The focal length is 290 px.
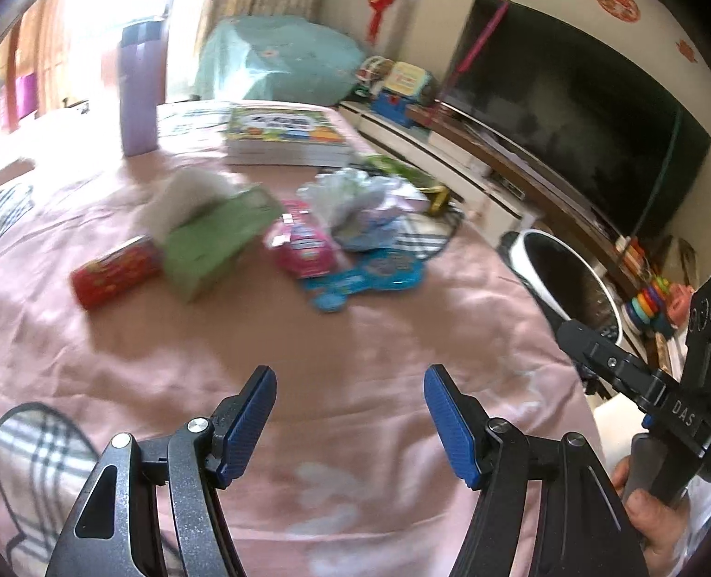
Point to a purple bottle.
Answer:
(139,90)

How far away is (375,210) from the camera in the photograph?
7.89 inches

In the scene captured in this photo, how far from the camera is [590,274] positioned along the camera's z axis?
1.094 ft

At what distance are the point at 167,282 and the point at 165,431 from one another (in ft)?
0.347

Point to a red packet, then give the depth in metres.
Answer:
(113, 272), 0.140 metres

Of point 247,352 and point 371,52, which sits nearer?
point 247,352

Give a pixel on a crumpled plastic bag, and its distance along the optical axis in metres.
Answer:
(357, 201), 0.203 metres

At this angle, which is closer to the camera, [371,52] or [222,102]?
[222,102]

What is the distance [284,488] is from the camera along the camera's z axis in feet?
0.369

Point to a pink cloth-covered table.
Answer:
(371,354)

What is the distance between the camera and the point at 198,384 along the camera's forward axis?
0.446ft

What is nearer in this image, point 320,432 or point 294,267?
point 320,432

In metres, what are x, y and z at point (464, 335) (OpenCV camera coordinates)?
(0.086, 0.036, 0.212)

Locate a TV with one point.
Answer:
(570,113)

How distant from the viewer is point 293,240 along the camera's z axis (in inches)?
8.22

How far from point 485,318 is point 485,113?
1294 mm

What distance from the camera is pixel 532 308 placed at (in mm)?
245

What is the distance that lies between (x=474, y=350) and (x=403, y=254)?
0.099 metres

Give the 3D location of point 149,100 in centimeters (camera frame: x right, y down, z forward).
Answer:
(-26.6, -25.1, 23.9)

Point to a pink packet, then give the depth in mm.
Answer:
(306,249), 204 mm

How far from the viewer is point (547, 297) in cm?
24.5

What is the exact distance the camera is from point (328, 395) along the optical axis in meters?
0.155

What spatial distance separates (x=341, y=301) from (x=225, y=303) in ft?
0.260
